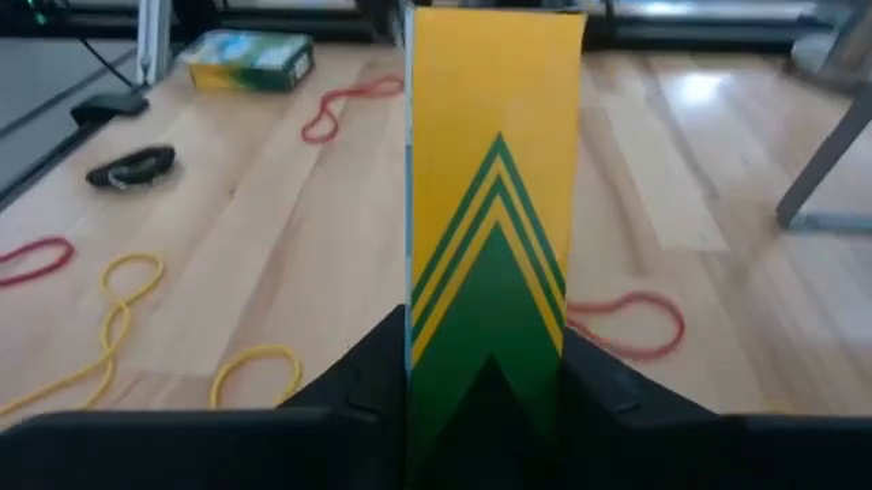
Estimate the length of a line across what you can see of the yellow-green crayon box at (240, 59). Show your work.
Actual span ~ 12.3 cm
Endpoints: (180, 58), (313, 62)
Span in pixels = sqrt((313 - 180)**2 + (62 - 58)**2) = 133 px
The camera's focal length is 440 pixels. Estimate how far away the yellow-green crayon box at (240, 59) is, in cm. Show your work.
Depth = focal length * actual span / span in pixels = 440 * 12.3 / 133 = 40.7 cm
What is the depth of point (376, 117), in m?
0.379
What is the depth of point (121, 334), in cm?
22.0
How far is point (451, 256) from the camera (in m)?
0.074
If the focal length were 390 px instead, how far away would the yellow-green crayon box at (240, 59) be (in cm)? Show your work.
Depth = focal length * actual span / span in pixels = 390 * 12.3 / 133 = 36.1 cm
